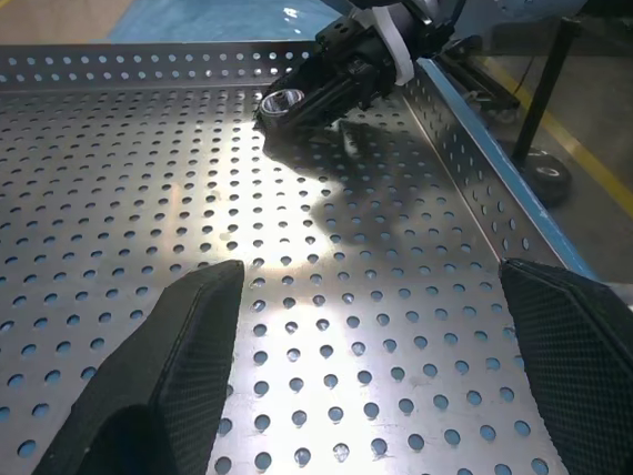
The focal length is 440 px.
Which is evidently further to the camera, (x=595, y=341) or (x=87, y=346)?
(x=87, y=346)

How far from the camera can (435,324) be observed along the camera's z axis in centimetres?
20.9

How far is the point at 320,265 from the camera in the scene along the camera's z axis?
0.783 ft

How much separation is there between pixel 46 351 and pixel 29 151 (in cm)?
18.8

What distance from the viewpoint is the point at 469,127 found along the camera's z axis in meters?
0.296

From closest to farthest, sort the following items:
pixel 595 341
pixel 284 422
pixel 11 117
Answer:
1. pixel 595 341
2. pixel 284 422
3. pixel 11 117

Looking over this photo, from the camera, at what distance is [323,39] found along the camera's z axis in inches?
12.43

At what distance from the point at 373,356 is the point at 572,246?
0.408ft

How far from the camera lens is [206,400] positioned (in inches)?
2.94

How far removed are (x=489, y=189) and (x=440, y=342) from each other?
0.109m

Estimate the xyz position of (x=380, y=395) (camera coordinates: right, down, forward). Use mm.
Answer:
(27, 67, 182)

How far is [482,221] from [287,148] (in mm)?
151

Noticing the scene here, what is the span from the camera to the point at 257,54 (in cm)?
40.0

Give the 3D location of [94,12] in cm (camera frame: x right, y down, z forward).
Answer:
(-28.3, -28.8, 55.2)

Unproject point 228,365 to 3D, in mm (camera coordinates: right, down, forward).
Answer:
(-18, 26, 88)

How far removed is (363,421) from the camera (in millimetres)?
174

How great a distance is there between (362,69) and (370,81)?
0.033 ft

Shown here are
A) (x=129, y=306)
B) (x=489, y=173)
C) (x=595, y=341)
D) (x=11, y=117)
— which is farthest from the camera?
(x=11, y=117)

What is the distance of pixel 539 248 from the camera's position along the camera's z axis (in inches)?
8.61

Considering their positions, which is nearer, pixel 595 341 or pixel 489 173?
pixel 595 341

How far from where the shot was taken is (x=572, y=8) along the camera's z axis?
0.294 metres

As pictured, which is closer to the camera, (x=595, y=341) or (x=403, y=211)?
(x=595, y=341)

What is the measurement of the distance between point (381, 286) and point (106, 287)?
14.2 centimetres
